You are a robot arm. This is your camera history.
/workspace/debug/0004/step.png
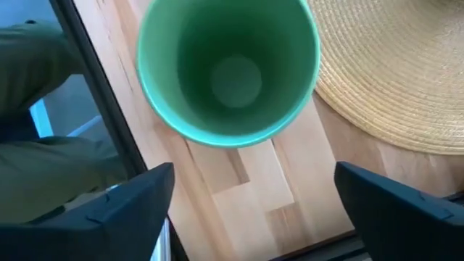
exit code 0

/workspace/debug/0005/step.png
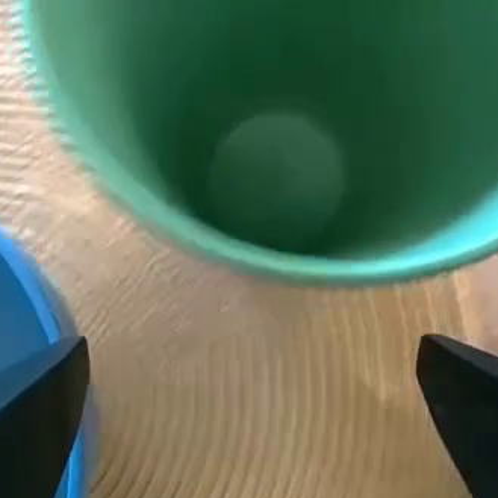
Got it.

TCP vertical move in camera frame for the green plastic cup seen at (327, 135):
up
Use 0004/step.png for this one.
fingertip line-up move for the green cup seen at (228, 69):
left: 0.02 m, up: 0.03 m
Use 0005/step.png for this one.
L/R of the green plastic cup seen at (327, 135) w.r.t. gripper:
right
